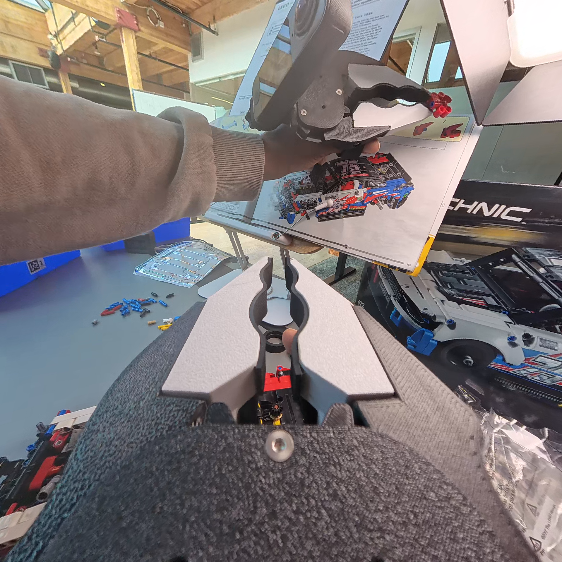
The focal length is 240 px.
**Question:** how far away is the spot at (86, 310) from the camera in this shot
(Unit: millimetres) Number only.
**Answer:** 430

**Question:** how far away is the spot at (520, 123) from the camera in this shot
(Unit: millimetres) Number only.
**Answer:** 234

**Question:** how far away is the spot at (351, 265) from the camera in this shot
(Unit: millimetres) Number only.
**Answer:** 2493

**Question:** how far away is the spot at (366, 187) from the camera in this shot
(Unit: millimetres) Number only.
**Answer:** 315

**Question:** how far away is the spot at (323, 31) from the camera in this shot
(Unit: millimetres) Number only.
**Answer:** 151

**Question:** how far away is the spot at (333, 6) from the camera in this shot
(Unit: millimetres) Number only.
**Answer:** 142

